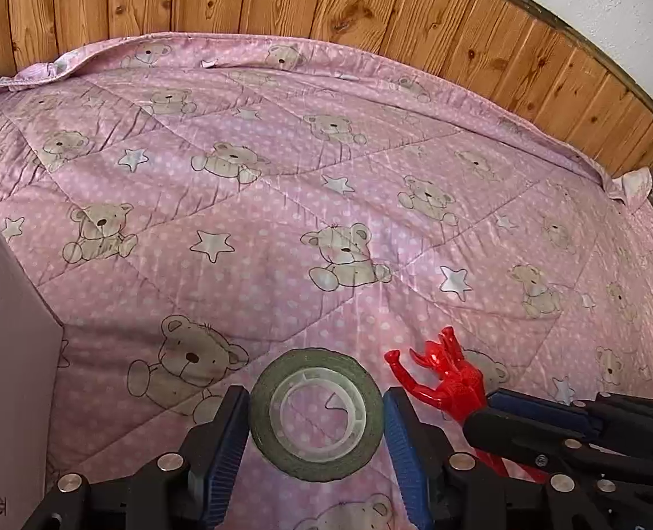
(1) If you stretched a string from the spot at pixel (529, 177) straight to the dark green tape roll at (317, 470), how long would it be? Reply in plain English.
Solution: Measured in 3D, the distance from the spot at pixel (529, 177) to the dark green tape roll at (317, 470) is 47.2 cm.
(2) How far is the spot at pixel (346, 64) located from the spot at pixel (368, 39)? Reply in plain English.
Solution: The direct distance between the spot at pixel (346, 64) and the spot at pixel (368, 39) works out to 4.8 cm.
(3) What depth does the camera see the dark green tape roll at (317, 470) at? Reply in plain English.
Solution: The depth of the dark green tape roll at (317, 470) is 10.4 cm.
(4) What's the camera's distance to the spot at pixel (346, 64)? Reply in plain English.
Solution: The depth of the spot at pixel (346, 64) is 40.9 cm.
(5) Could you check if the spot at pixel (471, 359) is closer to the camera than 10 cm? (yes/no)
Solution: No.
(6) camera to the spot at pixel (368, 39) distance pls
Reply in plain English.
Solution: The z-distance from the camera to the spot at pixel (368, 39) is 39.3 cm.
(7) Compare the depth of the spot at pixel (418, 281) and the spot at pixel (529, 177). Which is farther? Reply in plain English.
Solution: Of the two, the spot at pixel (418, 281) and the spot at pixel (529, 177), the farther is the spot at pixel (529, 177).
